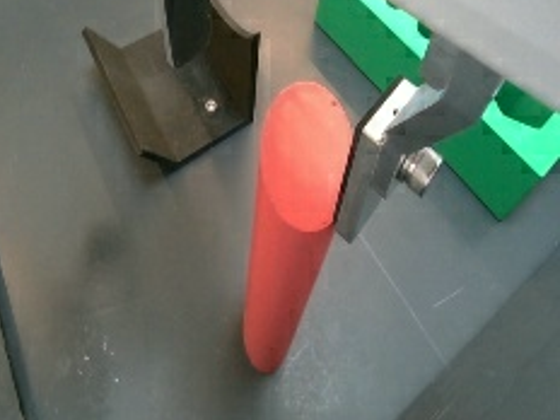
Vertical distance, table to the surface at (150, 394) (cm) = 0
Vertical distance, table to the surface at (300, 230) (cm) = 15
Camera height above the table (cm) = 26
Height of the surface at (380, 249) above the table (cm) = 0
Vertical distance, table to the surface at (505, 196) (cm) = 2
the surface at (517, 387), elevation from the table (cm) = 4
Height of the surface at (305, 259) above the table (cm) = 13
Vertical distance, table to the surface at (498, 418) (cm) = 4
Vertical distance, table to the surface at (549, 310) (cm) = 3
